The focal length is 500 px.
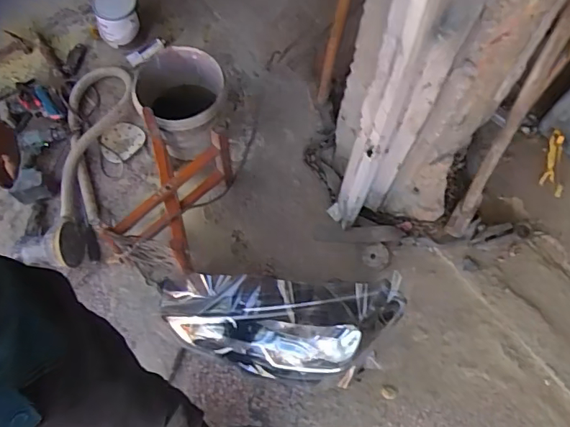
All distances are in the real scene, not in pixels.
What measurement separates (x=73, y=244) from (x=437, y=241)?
3.637ft

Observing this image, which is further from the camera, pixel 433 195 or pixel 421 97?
pixel 433 195

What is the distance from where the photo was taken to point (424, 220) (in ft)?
5.026

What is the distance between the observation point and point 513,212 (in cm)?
159.2

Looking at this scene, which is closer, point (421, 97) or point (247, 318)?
point (421, 97)

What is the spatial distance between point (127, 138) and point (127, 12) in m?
0.451

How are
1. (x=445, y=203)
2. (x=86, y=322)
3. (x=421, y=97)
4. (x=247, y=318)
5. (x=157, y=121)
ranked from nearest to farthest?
(x=86, y=322), (x=421, y=97), (x=247, y=318), (x=157, y=121), (x=445, y=203)

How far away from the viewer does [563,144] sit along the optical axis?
1.646 m

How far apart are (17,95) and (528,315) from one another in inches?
69.93

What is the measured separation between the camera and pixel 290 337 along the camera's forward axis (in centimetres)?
124.9

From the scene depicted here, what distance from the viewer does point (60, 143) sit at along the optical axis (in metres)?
1.649

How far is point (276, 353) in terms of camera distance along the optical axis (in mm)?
1258

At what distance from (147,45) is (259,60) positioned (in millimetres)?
413

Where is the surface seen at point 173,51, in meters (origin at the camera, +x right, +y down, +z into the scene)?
(-0.343, -0.500, 1.545)

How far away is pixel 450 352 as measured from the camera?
1418 mm

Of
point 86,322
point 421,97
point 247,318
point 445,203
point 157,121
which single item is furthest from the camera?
point 445,203

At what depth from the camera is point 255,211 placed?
162.1cm

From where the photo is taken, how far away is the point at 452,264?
4.962 feet

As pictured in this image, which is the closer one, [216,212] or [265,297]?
[265,297]

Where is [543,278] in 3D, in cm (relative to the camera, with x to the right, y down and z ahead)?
(77.3, 19.5, 150.3)

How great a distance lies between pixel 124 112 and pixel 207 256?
22.65 inches

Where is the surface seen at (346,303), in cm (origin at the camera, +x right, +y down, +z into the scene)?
(15.2, 22.3, 124.1)

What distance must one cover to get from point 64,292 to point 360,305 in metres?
0.742
